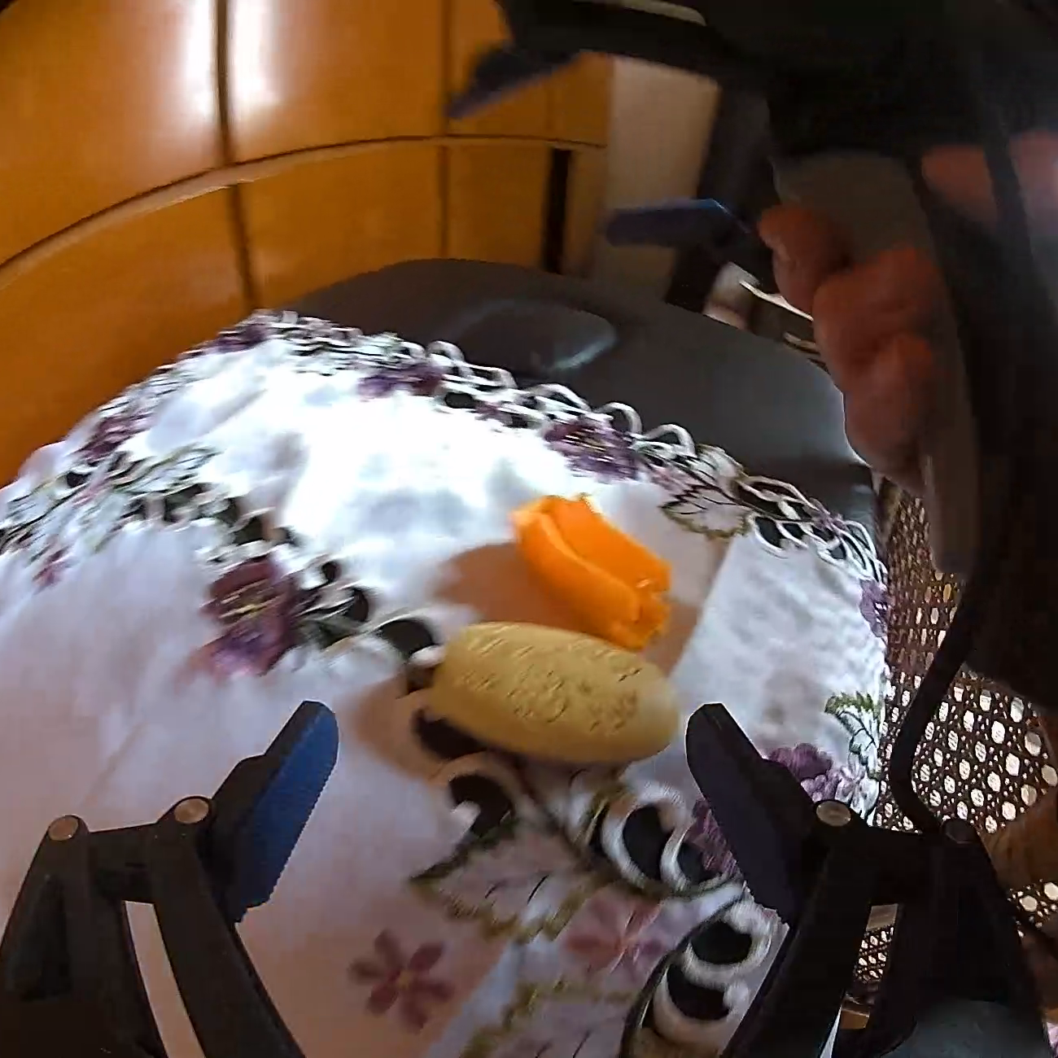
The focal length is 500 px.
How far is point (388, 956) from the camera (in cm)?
10.5
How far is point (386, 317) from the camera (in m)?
0.378
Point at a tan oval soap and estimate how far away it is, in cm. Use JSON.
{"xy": [554, 705], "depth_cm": 13.5}
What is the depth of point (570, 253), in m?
0.998
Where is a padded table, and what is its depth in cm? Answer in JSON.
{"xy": [716, 381], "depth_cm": 33.0}
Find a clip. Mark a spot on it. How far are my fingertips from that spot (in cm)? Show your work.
Where the fingertips would meet: pixel (509, 699), depth ≈ 13.1 cm
Clip: pixel (592, 566), depth ≈ 17.0 cm
Ahead = object depth − fingertip depth = 17.0 − 13.1 = 3.9 cm
Right of the fingertips ≈ 2.8 cm
Down from the fingertips ≈ -3.6 cm
Straight-line distance = √(ahead² + right² + down²) = √(3.9² + 2.8² + (-3.6)²) = 6.0 cm
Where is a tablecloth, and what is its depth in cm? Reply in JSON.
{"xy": [109, 690], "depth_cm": 15.1}
